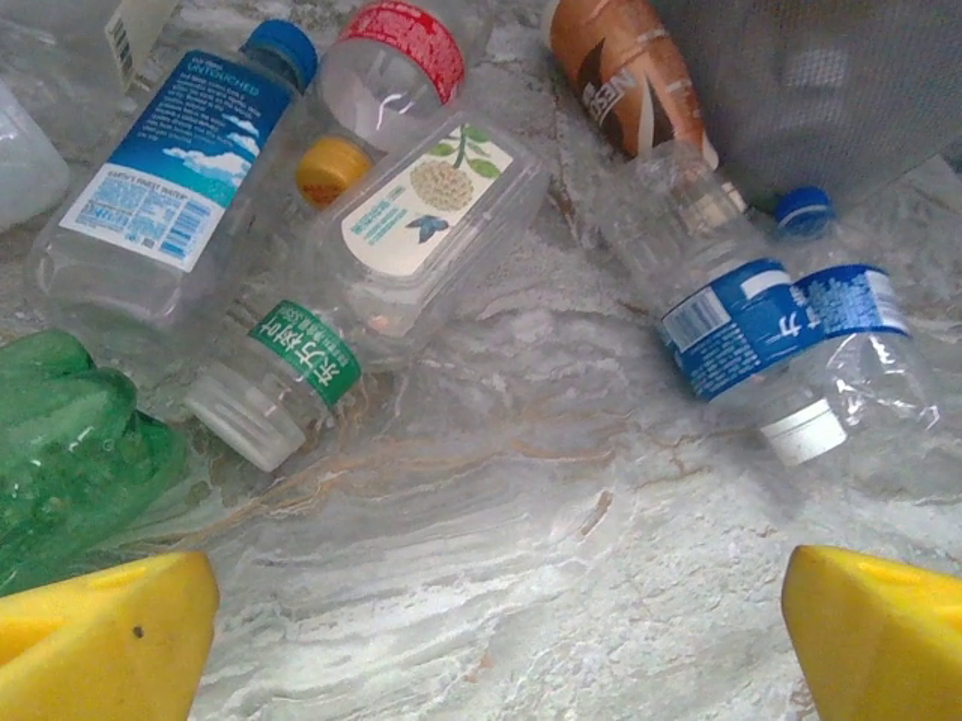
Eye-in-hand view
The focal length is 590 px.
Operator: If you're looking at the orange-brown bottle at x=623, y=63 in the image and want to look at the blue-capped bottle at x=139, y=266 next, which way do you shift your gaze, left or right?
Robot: left
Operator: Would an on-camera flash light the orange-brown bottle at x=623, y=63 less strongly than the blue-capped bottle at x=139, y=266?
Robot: yes
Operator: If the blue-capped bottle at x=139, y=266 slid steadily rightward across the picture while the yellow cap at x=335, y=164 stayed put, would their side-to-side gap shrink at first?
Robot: yes
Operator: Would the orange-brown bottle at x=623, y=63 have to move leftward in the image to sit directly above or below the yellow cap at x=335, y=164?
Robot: yes
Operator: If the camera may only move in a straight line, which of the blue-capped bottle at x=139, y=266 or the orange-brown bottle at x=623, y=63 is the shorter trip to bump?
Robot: the blue-capped bottle
